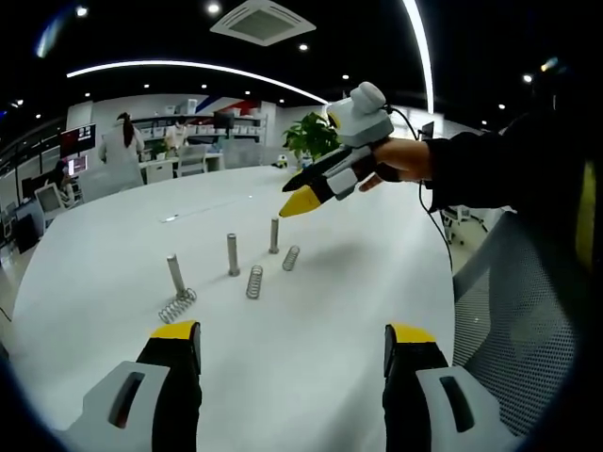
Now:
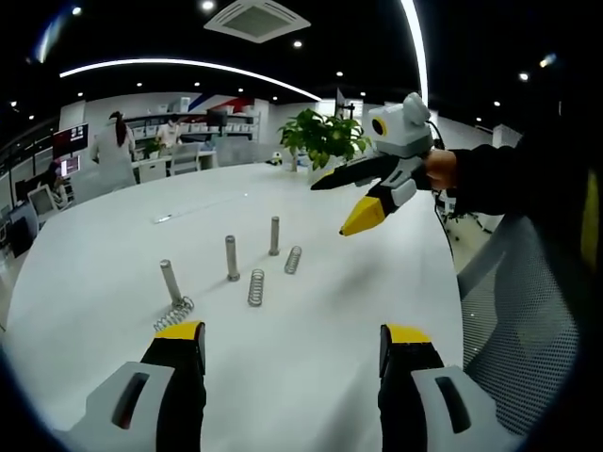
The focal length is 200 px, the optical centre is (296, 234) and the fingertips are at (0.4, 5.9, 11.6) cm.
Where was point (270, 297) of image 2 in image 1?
[268, 292]
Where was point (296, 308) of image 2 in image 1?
[291, 302]
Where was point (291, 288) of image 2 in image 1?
[289, 284]
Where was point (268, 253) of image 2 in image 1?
[267, 251]
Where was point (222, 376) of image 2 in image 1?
[222, 370]
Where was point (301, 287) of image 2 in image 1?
[299, 284]
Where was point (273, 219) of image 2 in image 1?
[273, 220]
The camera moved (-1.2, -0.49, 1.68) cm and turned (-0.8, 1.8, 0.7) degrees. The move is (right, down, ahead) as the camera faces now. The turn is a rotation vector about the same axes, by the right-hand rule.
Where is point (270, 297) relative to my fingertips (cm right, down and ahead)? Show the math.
Match in image 1: (268, 292)
Lens distortion: small
Corrected for the turn = (268, 292) rotated by (0.8, -1.8, -0.7) degrees = (262, 290)
Disparity in x = 262 − 270 = -8 px, too small to triangulate
Depth by eye ≈ 21.7 cm
Right of the camera ≈ -2.9 cm
Down from the camera ≈ 7.2 cm
From the fingertips = (right, down, depth) − fingertips = (-2.9, 7.2, 21.7) − (0.4, 5.9, 11.6) = (-3.3, 1.3, 10.1) cm
Would closing now pinch that exact spot? no
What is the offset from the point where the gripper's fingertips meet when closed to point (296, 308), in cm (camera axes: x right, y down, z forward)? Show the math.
Match in image 1: (291, 302)
Lens distortion: too large to triangulate
Depth by eye ≈ 20.6 cm
Right of the camera ≈ 0.0 cm
Down from the camera ≈ 8.0 cm
From the fingertips = (right, down, depth) − fingertips = (0.0, 8.0, 20.6) − (0.4, 5.9, 11.6) = (-0.4, 2.1, 9.0) cm
Would closing now pinch that exact spot? no
